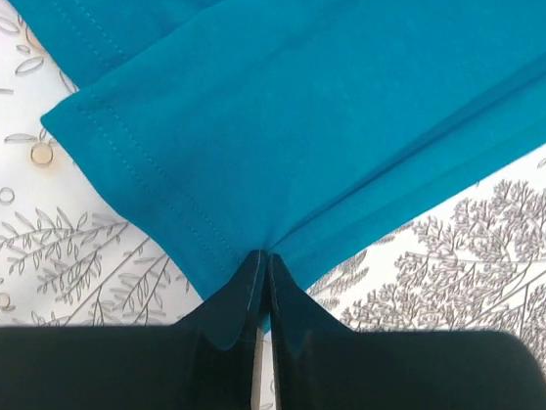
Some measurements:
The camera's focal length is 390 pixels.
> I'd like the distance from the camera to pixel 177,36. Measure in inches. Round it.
5 in
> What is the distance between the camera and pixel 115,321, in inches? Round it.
6 in
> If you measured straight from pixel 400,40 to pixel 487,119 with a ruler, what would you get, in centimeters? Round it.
4 cm
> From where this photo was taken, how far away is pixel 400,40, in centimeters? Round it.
13 cm
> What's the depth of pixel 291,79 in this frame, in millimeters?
135 mm
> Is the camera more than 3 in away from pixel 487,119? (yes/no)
yes
